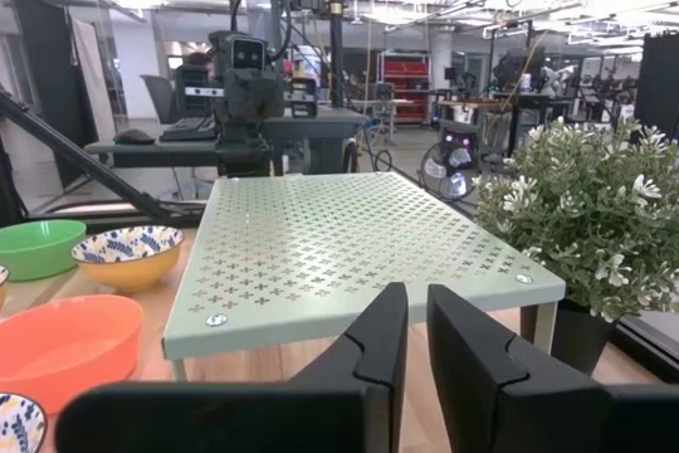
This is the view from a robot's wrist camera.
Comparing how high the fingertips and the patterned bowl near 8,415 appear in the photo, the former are higher.
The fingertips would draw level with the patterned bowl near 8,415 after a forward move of 9.7 centimeters.
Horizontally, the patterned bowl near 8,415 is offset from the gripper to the left.
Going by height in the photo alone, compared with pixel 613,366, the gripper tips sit higher.
